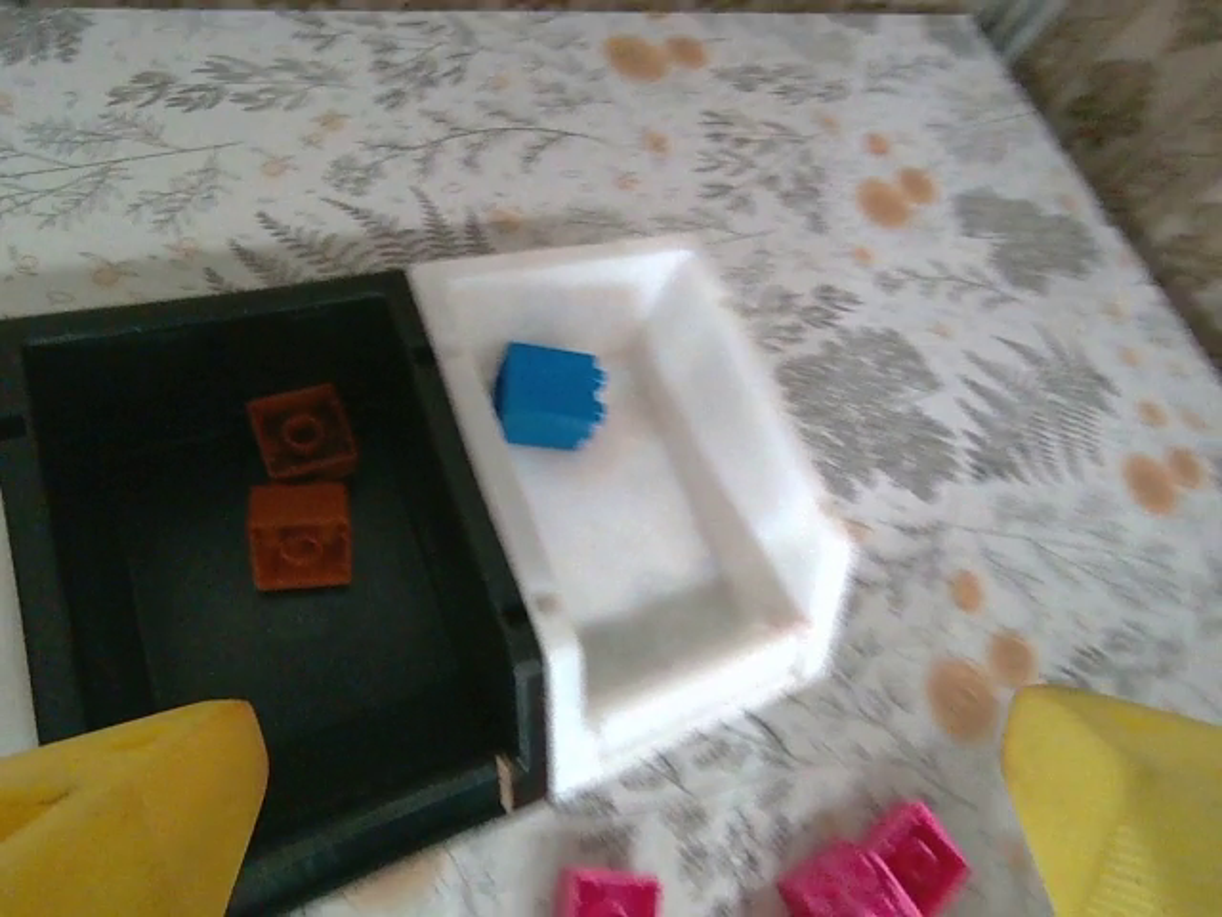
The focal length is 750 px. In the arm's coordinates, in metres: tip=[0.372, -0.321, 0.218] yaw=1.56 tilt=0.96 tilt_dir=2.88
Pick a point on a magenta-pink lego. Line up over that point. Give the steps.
Magenta-pink lego: pixel (592, 889)
Going straight down, the gripper lands at: (459, 791)
Gap right in the image ≈ 0.050 m
Gap up in the image ≈ -0.029 m
Image right, in the arm's axes = (cos(yaw), sin(yaw)) = (cos(1.56), sin(1.56)) = (0.011, 1.000)
Image up, in the arm's axes = (-sin(yaw), cos(yaw)) = (-1.000, 0.011)
Move = gap right × image right + gap up × image up = 0.050 × (0.011, 1.000) + (-0.029) × (-1.000, 0.011) = (0.030, 0.050) m
Target = tip + move = (0.372, -0.321) + (0.030, 0.050) = (0.402, -0.271) m
Distance to move = √(0.030² + 0.050²) = 0.058 m
Lined up to begin with (within 0.02 m)? 0.058 ≥ 0.02, so no
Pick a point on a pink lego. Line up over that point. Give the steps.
Pink lego: pixel (842, 879)
Going straight down, the gripper lands at: (459, 791)
Gap right in the image ≈ 0.147 m
Gap up in the image ≈ -0.029 m
Image right, in the arm's axes = (cos(yaw), sin(yaw)) = (cos(1.56), sin(1.56)) = (0.011, 1.000)
Image up, in the arm's axes = (-sin(yaw), cos(yaw)) = (-1.000, 0.011)
Move = gap right × image right + gap up × image up = 0.147 × (0.011, 1.000) + (-0.029) × (-1.000, 0.011) = (0.031, 0.147) m
Target = tip + move = (0.372, -0.321) + (0.031, 0.147) = (0.403, -0.174) m
Distance to move = √(0.031² + 0.147²) = 0.150 m
Lined up to begin with (within 0.02 m)? 0.150 ≥ 0.02, so no
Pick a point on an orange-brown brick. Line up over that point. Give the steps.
Orange-brown brick: pixel (298, 526)
Going straight down, the gripper lands at: (459, 791)
Gap right in the image ≈ -0.060 m
Gap up in the image ≈ 0.081 m
Image right, in the arm's axes = (cos(yaw), sin(yaw)) = (cos(1.56), sin(1.56)) = (0.011, 1.000)
Image up, in the arm's axes = (-sin(yaw), cos(yaw)) = (-1.000, 0.011)
Move = gap right × image right + gap up × image up = -0.060 × (0.011, 1.000) + 0.081 × (-1.000, 0.011) = (-0.082, -0.059) m
Target = tip + move = (0.372, -0.321) + (-0.082, -0.059) = (0.290, -0.380) m
Distance to move = √((-0.082)² + (-0.059)²) = 0.101 m
Lined up to begin with (within 0.02 m)? 0.101 ≥ 0.02, so no
